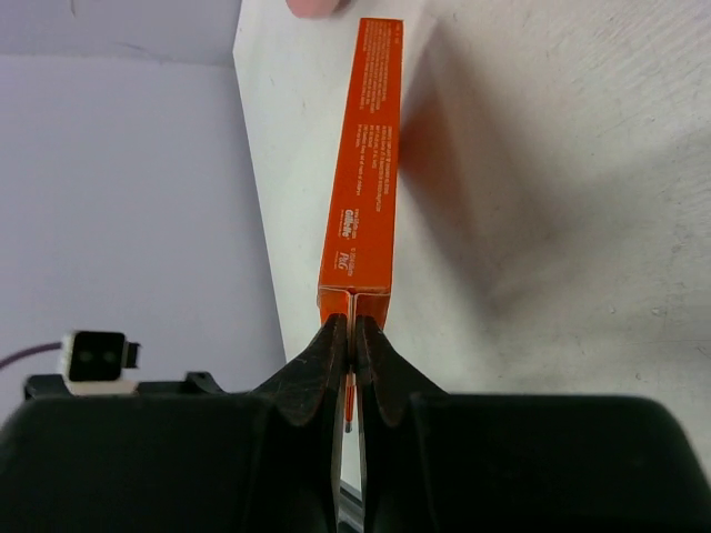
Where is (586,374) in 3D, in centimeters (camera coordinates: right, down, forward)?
(9.9, 4.7, 18.4)

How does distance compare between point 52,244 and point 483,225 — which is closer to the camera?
point 483,225

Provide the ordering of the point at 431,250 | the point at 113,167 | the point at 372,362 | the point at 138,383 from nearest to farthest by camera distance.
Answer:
the point at 372,362, the point at 431,250, the point at 138,383, the point at 113,167

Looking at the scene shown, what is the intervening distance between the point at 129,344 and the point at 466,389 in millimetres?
285

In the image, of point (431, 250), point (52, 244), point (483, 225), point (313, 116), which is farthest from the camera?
point (52, 244)

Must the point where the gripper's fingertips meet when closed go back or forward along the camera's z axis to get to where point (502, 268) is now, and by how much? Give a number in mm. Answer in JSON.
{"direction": "forward", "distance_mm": 75}

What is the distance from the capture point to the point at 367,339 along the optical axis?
117mm

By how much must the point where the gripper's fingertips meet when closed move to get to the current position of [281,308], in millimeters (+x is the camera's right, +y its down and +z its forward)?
(-110, 49, 541)

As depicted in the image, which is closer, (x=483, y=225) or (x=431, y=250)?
(x=483, y=225)

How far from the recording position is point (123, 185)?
0.700 metres

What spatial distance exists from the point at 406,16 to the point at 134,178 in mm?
582

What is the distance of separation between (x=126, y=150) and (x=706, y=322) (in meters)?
0.780

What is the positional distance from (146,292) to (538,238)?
63.0 cm

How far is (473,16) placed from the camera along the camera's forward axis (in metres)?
0.220

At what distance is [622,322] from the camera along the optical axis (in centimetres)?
16.6

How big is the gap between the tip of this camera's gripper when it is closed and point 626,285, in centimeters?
10.7

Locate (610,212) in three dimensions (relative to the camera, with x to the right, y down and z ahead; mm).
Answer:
(98, -20, 166)

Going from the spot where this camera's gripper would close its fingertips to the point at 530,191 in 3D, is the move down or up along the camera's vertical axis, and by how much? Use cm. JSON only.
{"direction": "up", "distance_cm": 5.3}

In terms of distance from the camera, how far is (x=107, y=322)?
25.55 inches

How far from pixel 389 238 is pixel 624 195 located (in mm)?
88

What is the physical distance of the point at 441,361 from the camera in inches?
11.25

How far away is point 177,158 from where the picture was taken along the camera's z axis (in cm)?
74.3

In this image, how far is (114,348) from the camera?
365 mm

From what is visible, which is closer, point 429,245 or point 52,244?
point 429,245

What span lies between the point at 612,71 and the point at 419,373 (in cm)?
14.0

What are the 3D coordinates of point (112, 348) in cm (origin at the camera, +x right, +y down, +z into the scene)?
(-20.2, 7.0, 36.4)

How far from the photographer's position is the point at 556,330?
0.197m
